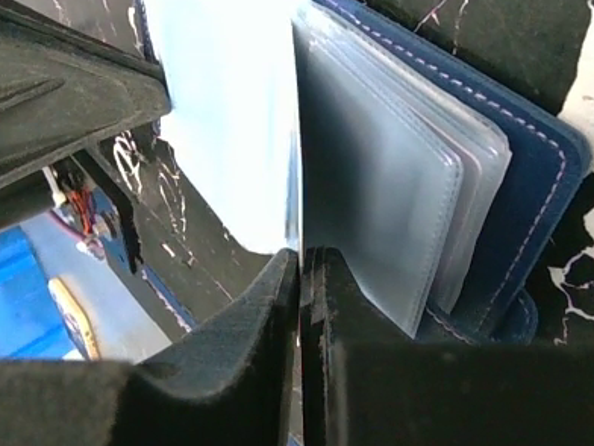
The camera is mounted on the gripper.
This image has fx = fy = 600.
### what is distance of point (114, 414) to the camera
3.4 cm

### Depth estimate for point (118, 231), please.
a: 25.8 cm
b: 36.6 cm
b

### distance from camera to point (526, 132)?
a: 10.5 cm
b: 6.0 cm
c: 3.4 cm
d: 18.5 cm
a

